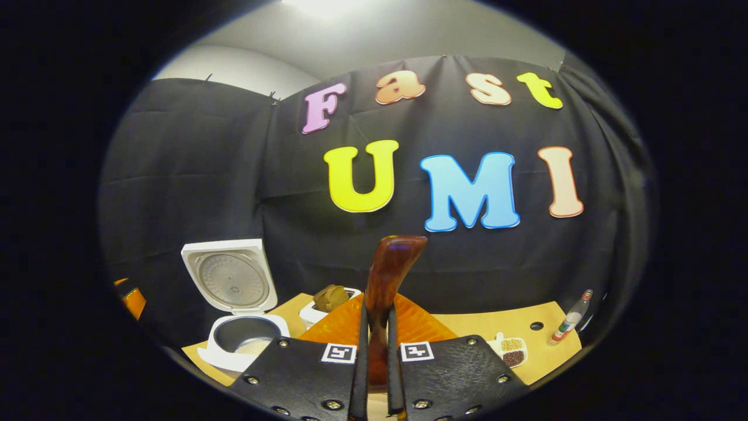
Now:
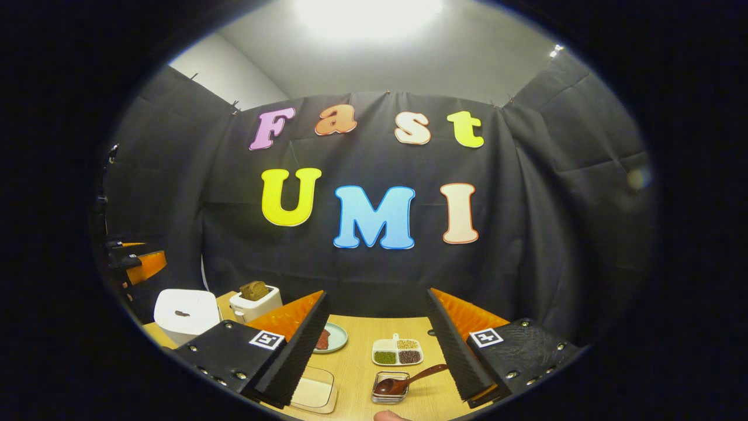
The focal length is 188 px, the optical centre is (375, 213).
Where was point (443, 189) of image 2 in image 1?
[541, 154]
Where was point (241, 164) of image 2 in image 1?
[296, 150]
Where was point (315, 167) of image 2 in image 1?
[388, 139]
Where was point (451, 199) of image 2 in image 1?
[552, 164]
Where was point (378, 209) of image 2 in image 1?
[475, 181]
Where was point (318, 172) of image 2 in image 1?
[394, 143]
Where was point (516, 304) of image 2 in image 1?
[606, 288]
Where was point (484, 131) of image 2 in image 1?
[557, 92]
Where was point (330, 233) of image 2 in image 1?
[418, 216]
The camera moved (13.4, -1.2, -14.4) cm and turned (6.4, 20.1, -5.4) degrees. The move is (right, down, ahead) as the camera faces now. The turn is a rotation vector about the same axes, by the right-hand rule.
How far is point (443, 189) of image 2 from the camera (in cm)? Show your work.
In image 1: (541, 154)
Lens distortion: too large to triangulate
Estimated depth ≈ 84.5 cm
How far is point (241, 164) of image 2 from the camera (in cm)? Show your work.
In image 1: (296, 150)
Lens distortion: too large to triangulate
Estimated depth ≈ 94.2 cm
